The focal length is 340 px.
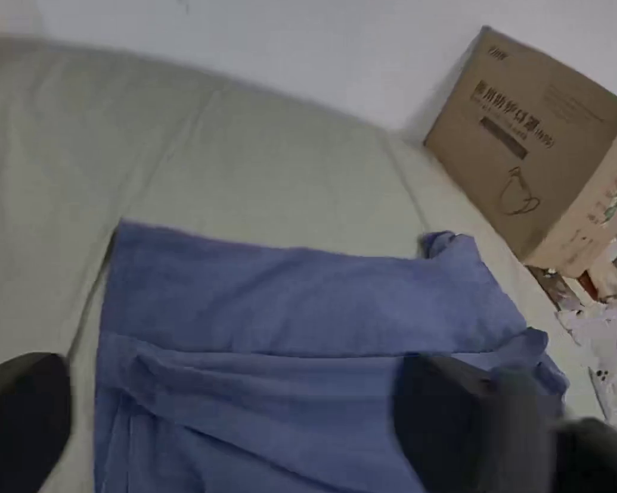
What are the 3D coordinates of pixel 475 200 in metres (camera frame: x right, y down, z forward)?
(0.522, -0.127, 0.981)

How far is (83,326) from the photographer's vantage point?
0.782 feet

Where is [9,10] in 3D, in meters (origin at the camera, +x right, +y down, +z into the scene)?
(-0.772, -0.631, 0.494)

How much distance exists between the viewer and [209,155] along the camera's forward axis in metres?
0.510

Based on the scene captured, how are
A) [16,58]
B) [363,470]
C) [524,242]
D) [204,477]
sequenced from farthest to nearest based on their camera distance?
[524,242], [16,58], [363,470], [204,477]

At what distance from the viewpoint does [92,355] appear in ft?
0.743

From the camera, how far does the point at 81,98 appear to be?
476mm

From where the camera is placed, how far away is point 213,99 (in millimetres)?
692

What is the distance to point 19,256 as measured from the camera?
0.792 feet

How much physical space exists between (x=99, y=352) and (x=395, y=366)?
0.977 ft

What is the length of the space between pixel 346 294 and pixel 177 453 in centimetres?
26.5

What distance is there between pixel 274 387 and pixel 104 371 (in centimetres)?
14.5

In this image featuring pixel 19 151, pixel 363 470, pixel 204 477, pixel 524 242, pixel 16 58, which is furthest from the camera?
pixel 524 242

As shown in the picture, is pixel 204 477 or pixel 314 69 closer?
pixel 204 477

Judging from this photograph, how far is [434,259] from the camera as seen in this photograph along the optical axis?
0.562 m

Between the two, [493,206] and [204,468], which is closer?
[204,468]

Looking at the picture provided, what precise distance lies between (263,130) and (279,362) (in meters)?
0.506

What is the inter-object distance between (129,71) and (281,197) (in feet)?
1.685

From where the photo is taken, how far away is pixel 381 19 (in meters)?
0.845

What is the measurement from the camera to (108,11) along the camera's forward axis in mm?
619

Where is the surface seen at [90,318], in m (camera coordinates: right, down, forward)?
(-0.183, 0.068, 0.246)

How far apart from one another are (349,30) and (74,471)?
107.7cm

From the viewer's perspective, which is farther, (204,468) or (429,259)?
(429,259)
